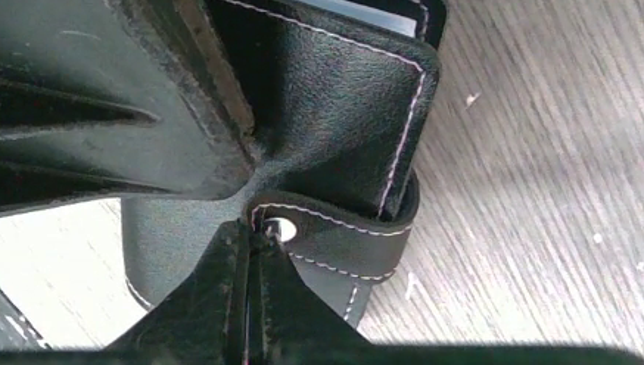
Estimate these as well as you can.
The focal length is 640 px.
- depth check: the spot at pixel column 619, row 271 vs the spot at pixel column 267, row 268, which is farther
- the spot at pixel column 619, row 271
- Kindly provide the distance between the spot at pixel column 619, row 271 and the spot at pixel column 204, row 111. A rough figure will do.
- 0.11 m
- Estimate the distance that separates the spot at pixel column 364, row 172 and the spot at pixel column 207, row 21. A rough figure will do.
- 0.05 m
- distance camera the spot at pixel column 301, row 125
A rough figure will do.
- 0.13 m
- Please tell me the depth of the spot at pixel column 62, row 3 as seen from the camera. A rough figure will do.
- 0.08 m
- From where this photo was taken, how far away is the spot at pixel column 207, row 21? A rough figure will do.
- 0.11 m
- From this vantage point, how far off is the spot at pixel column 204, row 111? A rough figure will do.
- 0.10 m
